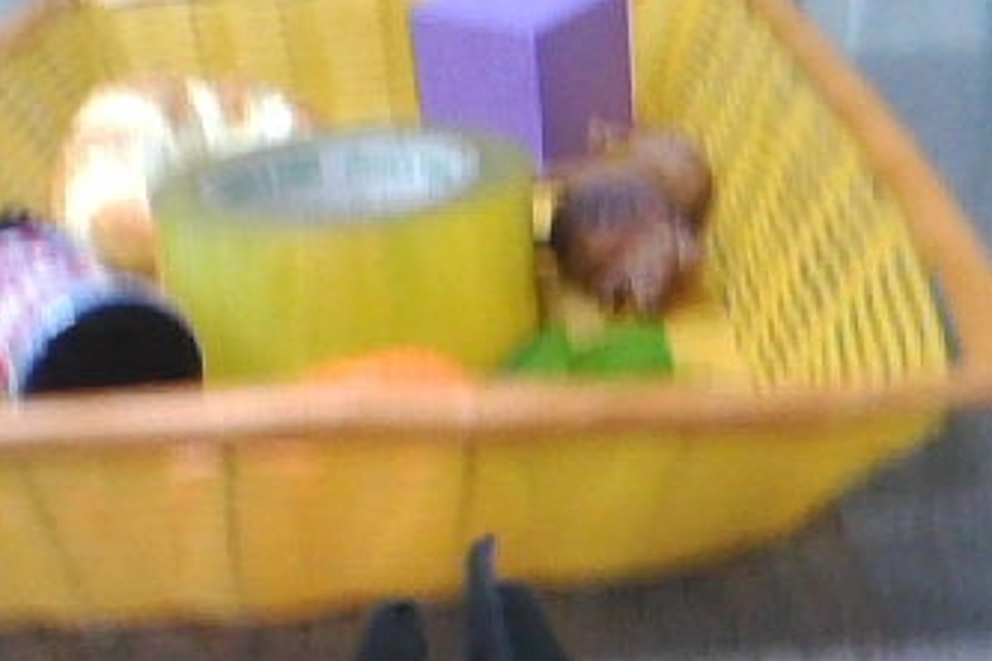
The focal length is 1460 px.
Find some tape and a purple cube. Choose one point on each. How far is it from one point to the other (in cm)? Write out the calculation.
Tape: pixel (361, 239), depth ≈ 37.6 cm
Purple cube: pixel (519, 46), depth ≈ 51.5 cm
Offset in the image plane ≈ 8.9 cm
Depth offset = 51.5 - 37.6 = 13.9 cm
Distance = √(offset in the image plane² + depth offset²) = √(8.9² + 13.9²) = 16.5 cm
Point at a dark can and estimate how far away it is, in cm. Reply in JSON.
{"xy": [37, 314], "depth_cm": 35.6}
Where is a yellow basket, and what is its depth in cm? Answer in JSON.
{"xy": [302, 522], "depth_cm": 28.5}
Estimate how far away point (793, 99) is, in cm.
44.1
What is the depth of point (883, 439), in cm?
27.9
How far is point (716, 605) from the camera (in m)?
0.312
